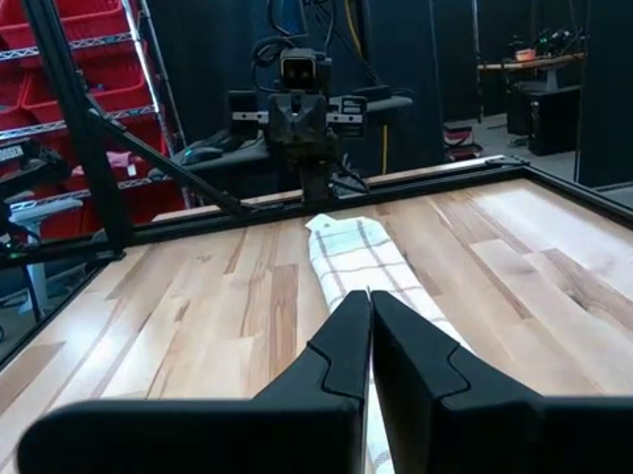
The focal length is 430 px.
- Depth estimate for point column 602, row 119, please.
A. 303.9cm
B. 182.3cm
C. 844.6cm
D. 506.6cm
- A.
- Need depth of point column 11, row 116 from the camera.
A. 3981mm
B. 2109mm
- B.
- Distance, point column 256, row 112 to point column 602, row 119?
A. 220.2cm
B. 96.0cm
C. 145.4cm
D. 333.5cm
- D.
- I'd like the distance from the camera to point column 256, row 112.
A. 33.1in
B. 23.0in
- B.
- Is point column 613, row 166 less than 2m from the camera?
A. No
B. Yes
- A.
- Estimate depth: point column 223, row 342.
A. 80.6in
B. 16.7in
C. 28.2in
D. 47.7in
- B.
